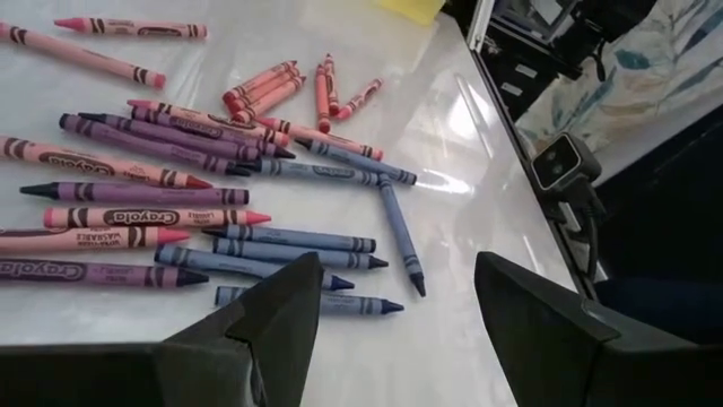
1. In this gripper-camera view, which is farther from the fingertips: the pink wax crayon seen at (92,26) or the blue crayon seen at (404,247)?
pink wax crayon
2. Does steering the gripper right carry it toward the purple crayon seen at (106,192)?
no
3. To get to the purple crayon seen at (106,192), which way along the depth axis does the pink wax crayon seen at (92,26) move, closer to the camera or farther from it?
closer
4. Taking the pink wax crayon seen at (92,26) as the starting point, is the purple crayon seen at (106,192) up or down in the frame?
down
